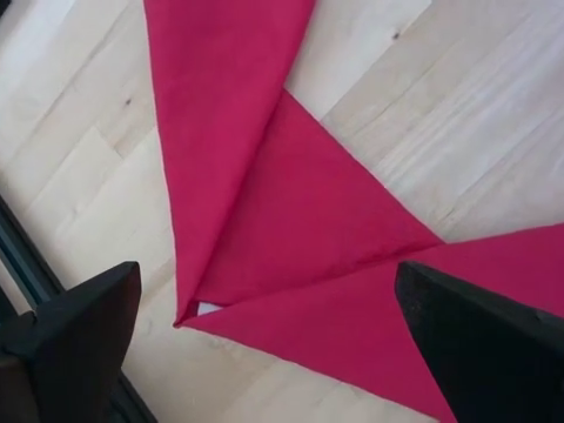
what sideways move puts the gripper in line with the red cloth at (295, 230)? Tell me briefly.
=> 2.7 cm right, more or less.
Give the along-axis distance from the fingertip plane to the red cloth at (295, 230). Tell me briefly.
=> 13.3 cm more.
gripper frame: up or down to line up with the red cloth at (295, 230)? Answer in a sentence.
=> Move down.
